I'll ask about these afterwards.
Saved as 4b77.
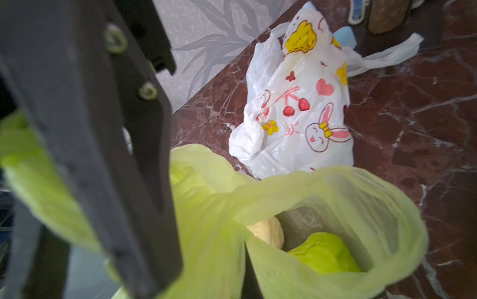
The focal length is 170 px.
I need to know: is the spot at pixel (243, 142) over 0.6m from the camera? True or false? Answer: false
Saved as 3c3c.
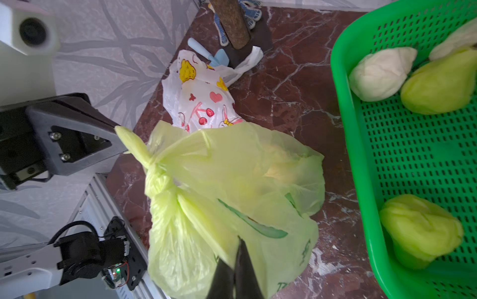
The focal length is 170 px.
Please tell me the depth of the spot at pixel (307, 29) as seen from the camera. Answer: 0.398m
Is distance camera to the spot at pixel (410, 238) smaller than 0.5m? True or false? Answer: true
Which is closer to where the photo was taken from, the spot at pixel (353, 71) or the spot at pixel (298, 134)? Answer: the spot at pixel (353, 71)
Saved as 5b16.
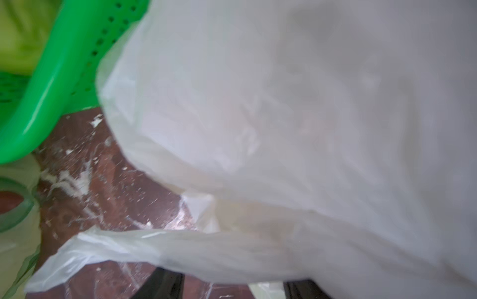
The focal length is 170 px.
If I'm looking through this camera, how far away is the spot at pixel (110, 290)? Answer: 0.221m
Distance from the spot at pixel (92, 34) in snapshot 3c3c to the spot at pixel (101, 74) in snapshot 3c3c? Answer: 0.099m
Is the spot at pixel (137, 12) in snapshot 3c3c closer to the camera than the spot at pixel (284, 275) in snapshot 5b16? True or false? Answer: false
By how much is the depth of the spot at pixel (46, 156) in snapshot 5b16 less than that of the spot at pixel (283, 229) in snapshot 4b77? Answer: 0.093m
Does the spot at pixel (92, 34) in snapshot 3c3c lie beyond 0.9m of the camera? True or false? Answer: false
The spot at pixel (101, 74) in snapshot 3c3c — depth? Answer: 0.528m
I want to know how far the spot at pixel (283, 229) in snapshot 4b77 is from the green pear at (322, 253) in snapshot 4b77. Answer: 0.084m
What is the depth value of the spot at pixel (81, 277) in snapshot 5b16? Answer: 0.222m
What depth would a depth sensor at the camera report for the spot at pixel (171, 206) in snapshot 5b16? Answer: 0.191m
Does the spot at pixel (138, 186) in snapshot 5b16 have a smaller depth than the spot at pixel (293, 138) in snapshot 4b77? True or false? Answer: true
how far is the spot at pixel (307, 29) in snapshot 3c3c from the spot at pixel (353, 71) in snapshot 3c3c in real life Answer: 0.187m
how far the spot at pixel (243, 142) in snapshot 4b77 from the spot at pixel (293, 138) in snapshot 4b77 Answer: 0.095m
